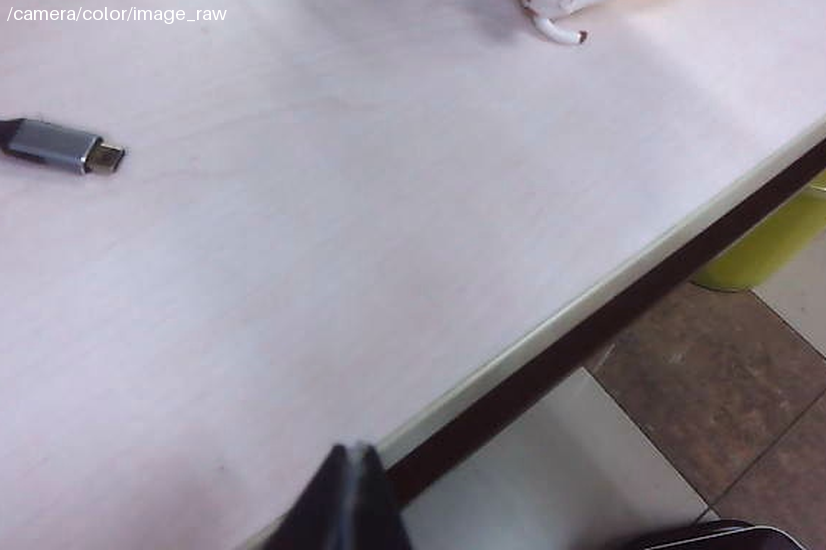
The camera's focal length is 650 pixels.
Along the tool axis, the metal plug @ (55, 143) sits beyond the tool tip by 95 millimetres.
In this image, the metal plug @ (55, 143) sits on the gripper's left.
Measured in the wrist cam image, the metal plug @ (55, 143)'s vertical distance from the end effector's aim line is 9 millimetres up.
